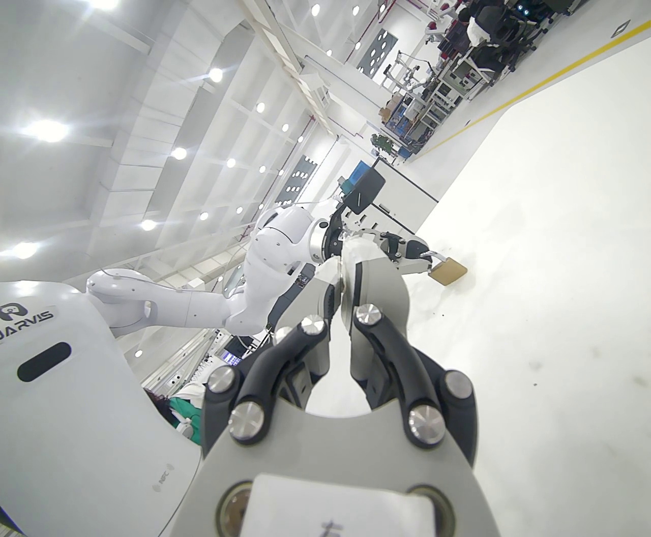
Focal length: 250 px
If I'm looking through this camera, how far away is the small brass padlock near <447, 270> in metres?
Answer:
about 0.35 m
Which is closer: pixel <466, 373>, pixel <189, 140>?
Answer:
pixel <466, 373>
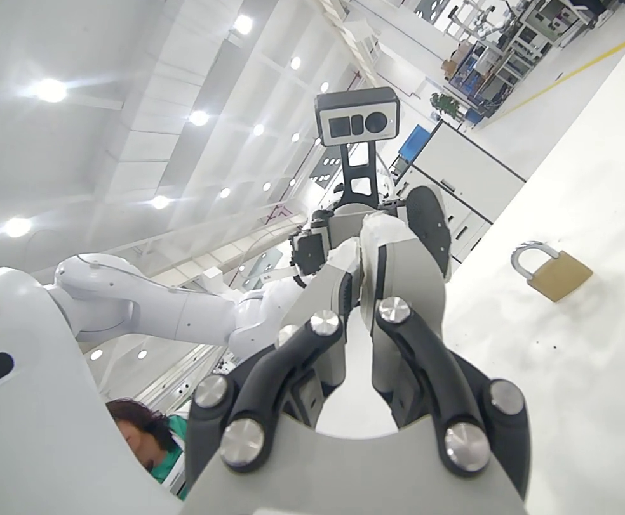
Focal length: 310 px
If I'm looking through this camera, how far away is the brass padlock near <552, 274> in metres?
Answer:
about 0.26 m
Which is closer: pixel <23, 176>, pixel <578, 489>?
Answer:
pixel <578, 489>
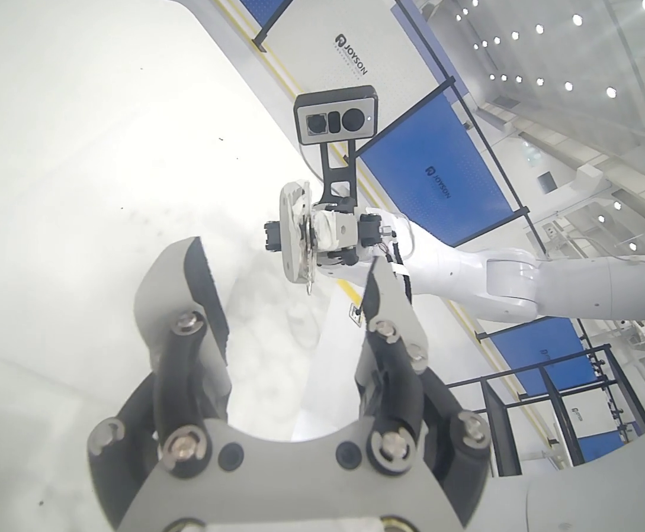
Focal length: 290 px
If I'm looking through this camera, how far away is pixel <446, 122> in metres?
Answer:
about 2.78 m
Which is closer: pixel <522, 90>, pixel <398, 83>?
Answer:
pixel <398, 83>
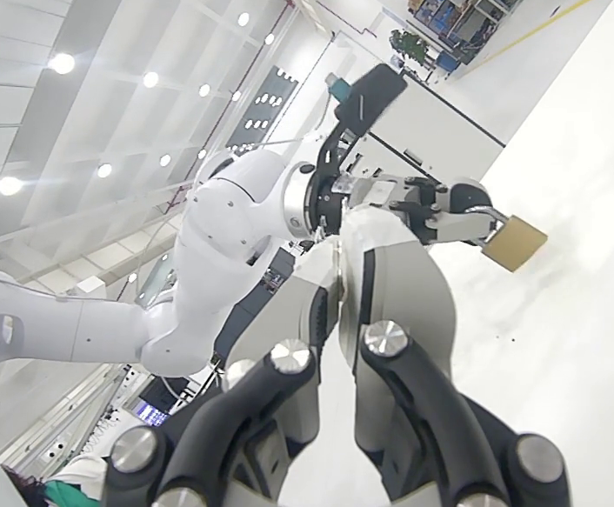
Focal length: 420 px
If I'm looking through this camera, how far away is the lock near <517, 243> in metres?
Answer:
about 0.34 m
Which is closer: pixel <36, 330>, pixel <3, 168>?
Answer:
pixel <36, 330>
